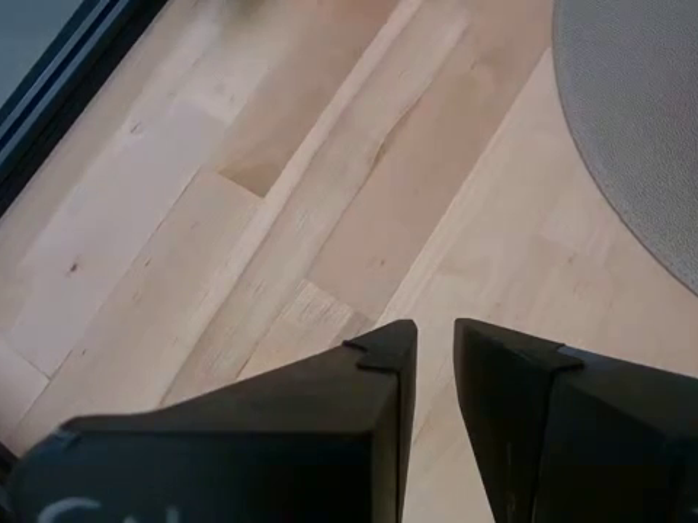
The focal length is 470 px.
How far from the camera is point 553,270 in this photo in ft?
0.744

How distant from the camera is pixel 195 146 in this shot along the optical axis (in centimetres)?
29.6

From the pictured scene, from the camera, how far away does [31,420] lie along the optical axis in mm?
261

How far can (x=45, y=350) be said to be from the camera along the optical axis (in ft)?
0.894

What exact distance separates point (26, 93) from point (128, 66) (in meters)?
0.066

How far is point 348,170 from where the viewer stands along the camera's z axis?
0.269 m

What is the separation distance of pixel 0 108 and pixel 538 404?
38.6cm

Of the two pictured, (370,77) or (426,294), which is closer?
(426,294)

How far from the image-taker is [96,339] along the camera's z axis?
26.8 cm

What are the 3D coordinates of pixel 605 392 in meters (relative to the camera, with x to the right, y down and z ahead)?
(0.028, 0.015, 0.049)

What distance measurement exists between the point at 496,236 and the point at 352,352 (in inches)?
7.25

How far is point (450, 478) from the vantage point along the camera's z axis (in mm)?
209

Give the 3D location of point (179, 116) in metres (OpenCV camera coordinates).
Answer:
(-0.105, -0.091, 0.305)

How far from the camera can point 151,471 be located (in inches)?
1.50

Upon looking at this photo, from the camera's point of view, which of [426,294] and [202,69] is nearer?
[426,294]

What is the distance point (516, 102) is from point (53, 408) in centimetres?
30.2

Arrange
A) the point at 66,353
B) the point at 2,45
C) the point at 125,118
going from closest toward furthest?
the point at 66,353 < the point at 125,118 < the point at 2,45

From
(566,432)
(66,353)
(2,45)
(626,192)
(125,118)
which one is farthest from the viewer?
(2,45)

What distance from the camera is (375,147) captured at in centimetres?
27.0

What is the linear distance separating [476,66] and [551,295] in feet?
0.470

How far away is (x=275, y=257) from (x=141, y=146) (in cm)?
12.0

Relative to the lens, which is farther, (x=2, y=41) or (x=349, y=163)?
(x=2, y=41)

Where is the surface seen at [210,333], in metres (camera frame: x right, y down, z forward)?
(-0.073, 0.038, 0.256)
